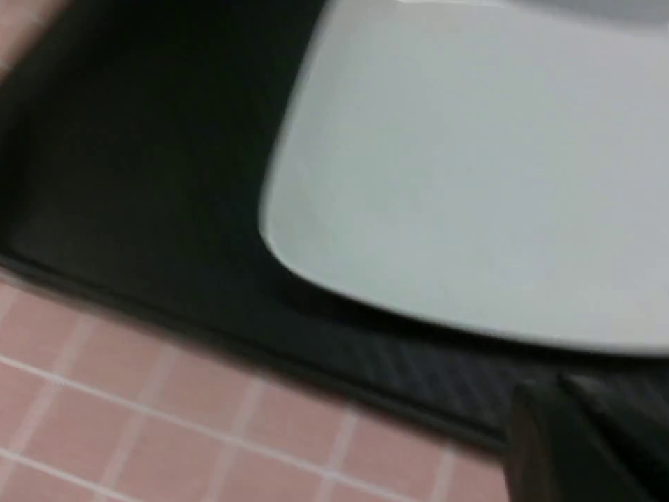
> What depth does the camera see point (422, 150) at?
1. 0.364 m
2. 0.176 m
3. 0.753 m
1
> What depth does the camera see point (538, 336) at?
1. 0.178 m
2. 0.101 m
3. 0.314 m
3
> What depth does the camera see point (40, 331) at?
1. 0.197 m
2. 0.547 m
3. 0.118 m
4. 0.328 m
4
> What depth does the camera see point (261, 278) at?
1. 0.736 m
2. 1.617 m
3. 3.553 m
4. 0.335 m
4
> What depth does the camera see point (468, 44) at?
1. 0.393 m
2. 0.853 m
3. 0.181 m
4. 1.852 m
1
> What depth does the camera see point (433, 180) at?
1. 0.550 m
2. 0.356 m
2
